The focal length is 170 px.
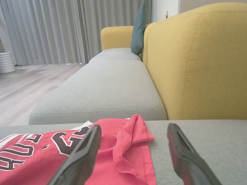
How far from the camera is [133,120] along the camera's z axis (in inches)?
16.61

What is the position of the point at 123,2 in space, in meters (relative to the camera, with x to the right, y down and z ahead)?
(0.013, -1.756, 3.509)

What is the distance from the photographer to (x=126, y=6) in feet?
11.56

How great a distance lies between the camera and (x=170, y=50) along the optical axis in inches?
25.87

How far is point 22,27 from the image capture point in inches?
146.46

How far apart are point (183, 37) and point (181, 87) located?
158 mm

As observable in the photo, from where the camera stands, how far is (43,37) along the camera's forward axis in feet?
12.36

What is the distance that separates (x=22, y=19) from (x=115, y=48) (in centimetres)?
237.6

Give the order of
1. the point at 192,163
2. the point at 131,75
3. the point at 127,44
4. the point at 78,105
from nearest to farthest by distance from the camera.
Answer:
the point at 192,163 < the point at 78,105 < the point at 131,75 < the point at 127,44

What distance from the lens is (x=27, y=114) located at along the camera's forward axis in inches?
56.73

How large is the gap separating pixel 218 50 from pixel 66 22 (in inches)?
146.20

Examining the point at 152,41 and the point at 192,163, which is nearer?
the point at 192,163

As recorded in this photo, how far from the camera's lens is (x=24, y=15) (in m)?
3.65

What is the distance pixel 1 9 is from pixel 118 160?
4.50 meters

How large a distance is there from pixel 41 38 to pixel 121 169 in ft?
13.53

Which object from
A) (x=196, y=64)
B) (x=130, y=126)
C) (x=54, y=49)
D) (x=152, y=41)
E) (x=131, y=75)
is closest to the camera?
(x=130, y=126)

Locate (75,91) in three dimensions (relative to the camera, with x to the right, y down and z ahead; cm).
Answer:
(-21.4, -0.2, 75.8)

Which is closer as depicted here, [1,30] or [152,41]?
[152,41]

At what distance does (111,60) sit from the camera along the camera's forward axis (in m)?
1.59

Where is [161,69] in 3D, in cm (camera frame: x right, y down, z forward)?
(18.9, -11.6, 83.8)

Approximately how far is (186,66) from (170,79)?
11.0cm

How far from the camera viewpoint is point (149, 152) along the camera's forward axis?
312 mm

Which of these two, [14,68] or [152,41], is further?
[14,68]
